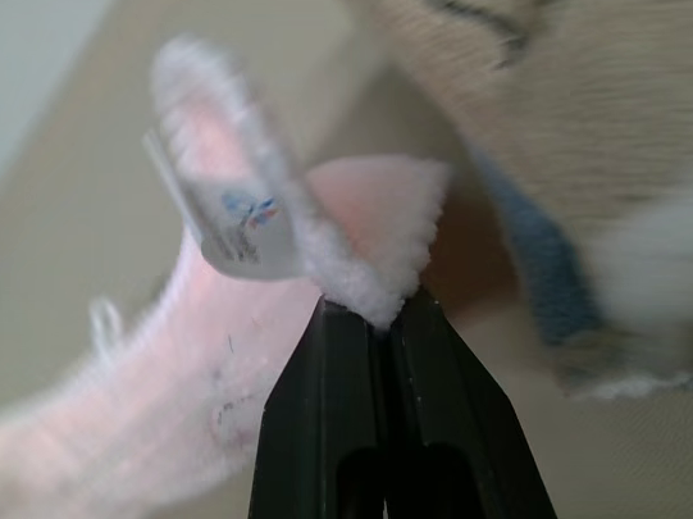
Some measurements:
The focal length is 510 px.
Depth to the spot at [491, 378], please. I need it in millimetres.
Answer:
~71 millimetres
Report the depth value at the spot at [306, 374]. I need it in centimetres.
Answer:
~6.8 centimetres
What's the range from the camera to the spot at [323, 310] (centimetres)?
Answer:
~7.6 centimetres
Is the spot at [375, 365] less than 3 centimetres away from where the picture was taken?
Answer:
No
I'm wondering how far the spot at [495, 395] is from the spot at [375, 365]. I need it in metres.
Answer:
~0.016 metres
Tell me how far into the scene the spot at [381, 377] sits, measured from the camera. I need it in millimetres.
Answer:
~71 millimetres
